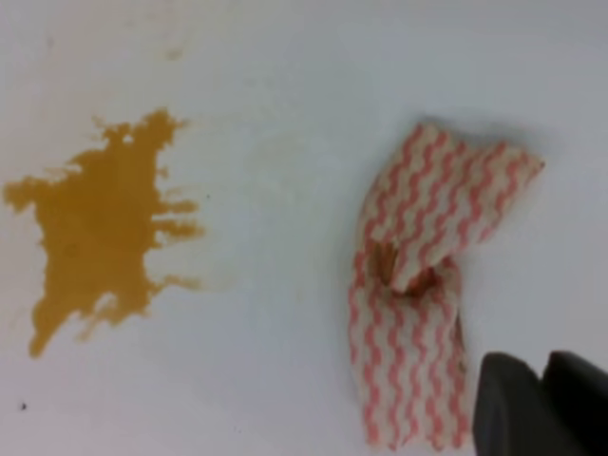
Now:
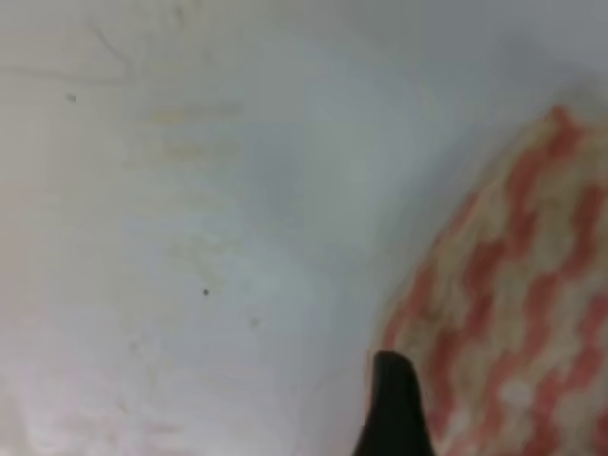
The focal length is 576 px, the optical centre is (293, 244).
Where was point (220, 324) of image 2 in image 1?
[311, 217]
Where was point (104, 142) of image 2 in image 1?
[271, 140]
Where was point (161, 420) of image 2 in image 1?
[280, 261]
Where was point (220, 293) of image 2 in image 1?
[312, 204]
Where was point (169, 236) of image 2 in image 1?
[293, 178]
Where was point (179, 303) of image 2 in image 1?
[294, 207]
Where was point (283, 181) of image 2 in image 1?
[343, 158]
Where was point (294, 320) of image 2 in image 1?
[343, 217]
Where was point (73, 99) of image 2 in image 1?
[261, 124]
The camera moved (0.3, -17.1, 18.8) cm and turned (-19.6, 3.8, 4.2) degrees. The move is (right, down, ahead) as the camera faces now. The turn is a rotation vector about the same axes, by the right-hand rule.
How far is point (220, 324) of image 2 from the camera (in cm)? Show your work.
Same point in image 1: (311, 217)
Lens distortion: small
Without the rotation = (311, 217) rotated by (19.6, -3.8, -4.2) degrees = (262, 8)
Parallax in y = 8 - 324 = -316 px
Pixels from centre = 8 - 244 = -236 px
Depth = (focal length × move down - pixels from centre × move ahead) / parallax = (576 × (-17.1) - (-236) × 18.8) / (-316) = (-9849.6 - (-4436.8)) / (-316) = -5412.8 / (-316) = 17.1 cm
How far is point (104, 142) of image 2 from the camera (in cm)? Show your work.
Same point in image 1: (271, 140)
Lens distortion: small
Without the rotation = (271, 140) rotated by (19.6, -3.8, -4.2) degrees = (210, -84)
Parallax in y = -84 - 142 = -226 px
Pixels from centre = -84 - 244 = -328 px
Depth = (focal length × move down - pixels from centre × move ahead) / parallax = (576 × (-17.1) - (-328) × 18.8) / (-226) = (-9849.6 - (-6166.4)) / (-226) = -3683.2 / (-226) = 16.3 cm
